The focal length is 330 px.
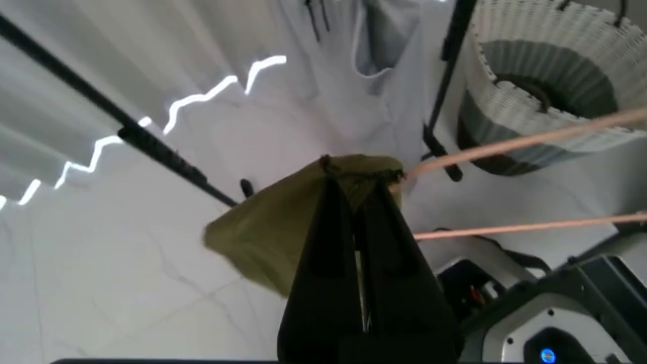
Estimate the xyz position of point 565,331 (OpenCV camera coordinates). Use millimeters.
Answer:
(290, 174, 385)

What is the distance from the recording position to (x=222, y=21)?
121.9 centimetres

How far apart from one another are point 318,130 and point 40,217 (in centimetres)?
126.6

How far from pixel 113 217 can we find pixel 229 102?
69.7cm

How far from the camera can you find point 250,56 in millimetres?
1436

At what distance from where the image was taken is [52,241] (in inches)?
53.70

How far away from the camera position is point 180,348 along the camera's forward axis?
114.2 cm

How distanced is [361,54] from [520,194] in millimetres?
972

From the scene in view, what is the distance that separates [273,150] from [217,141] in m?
0.261

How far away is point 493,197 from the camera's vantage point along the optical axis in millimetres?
1180

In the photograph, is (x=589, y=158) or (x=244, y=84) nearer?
(x=589, y=158)

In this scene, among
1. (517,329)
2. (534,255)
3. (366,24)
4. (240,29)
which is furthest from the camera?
(240,29)

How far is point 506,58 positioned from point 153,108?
1.385 metres

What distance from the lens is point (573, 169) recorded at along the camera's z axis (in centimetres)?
117.6

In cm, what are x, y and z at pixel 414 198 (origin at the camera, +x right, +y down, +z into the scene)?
(34.7, 5.3, 121.8)

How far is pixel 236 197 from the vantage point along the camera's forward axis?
1320mm

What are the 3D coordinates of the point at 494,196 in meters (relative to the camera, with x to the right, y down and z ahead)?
(0.627, 0.045, 1.180)

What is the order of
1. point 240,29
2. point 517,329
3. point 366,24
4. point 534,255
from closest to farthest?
point 517,329 → point 366,24 → point 534,255 → point 240,29

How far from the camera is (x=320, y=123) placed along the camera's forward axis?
54.39 inches

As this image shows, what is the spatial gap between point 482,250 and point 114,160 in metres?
1.504

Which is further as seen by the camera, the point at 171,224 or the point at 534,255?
the point at 171,224

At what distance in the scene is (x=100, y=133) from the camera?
1431 mm
